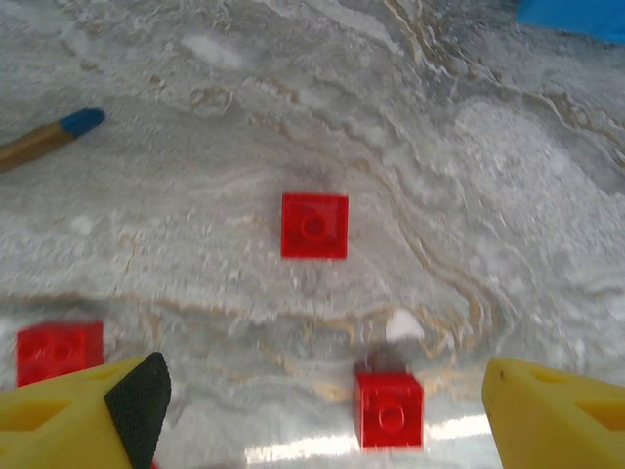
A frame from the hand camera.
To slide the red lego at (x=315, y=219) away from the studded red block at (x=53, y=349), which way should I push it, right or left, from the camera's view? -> right
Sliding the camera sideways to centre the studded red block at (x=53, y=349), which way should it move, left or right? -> left
